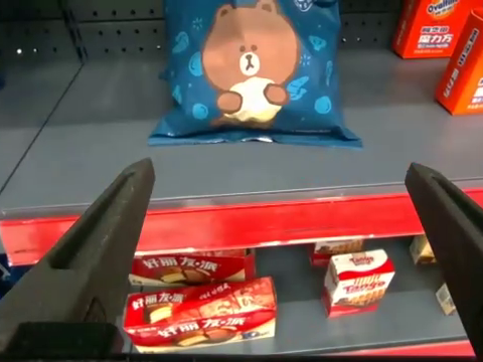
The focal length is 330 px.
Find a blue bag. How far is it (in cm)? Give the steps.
Pixel: (251, 74)
Edges: (165, 71), (336, 73)
Size in the image = sqrt((336 - 165)^2 + (73 - 71)^2) = 171 px
Real size: about 17.8 cm
Distance from the camera = focal length * real size / size in the image = 330 * 17.8 / 171 = 34.4 cm
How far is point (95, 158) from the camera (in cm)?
32.5
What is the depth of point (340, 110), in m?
0.37
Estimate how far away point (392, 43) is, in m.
0.54
